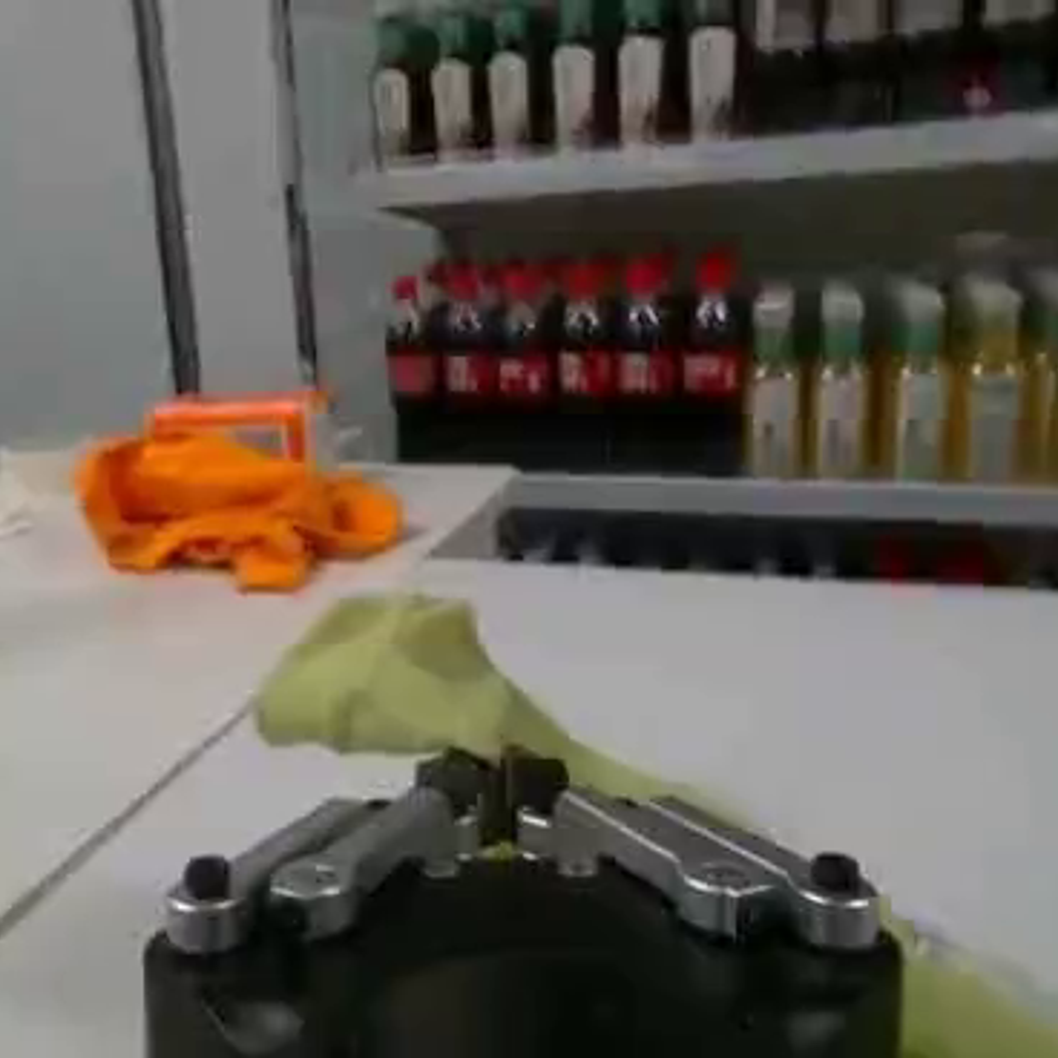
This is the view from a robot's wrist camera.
est. length of the fabric at pixel (191, 501): 24.3cm
